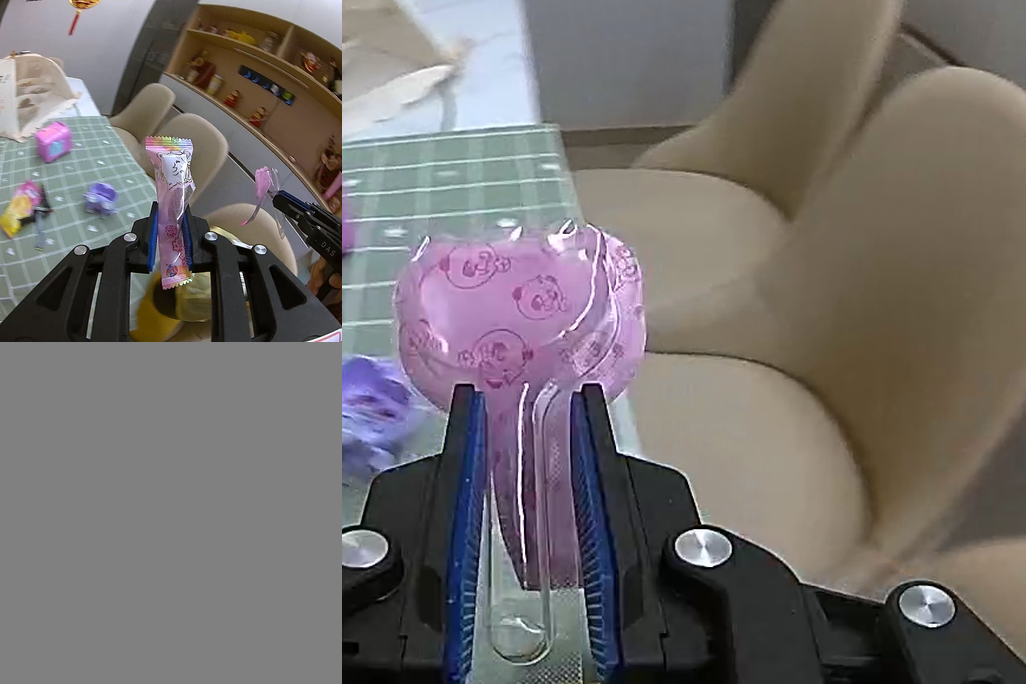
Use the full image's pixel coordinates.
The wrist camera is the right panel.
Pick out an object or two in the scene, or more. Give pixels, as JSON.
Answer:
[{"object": "clear pink lollipop wrapper", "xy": [523, 309]}]

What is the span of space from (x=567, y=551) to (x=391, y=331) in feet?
1.401

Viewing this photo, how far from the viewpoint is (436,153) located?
693 mm

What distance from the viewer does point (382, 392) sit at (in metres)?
0.410

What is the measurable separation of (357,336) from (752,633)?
0.481m

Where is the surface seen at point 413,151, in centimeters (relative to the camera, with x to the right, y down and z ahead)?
(-27.4, -19.2, 69.0)

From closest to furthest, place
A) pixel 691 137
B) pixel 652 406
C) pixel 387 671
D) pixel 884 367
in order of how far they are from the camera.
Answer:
1. pixel 387 671
2. pixel 884 367
3. pixel 652 406
4. pixel 691 137

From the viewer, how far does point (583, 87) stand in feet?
7.248

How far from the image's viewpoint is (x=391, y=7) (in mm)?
773

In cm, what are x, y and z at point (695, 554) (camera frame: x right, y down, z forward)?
(0.2, 2.5, 8.2)

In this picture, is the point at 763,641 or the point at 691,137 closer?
the point at 763,641

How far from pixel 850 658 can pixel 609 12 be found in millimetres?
2242

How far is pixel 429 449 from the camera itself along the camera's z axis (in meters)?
0.423

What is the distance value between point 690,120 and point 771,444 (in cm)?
168.5

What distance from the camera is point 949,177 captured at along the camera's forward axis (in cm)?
69.0

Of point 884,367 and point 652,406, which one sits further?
point 652,406

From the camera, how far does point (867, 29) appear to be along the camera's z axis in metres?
0.929

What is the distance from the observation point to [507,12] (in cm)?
106.3
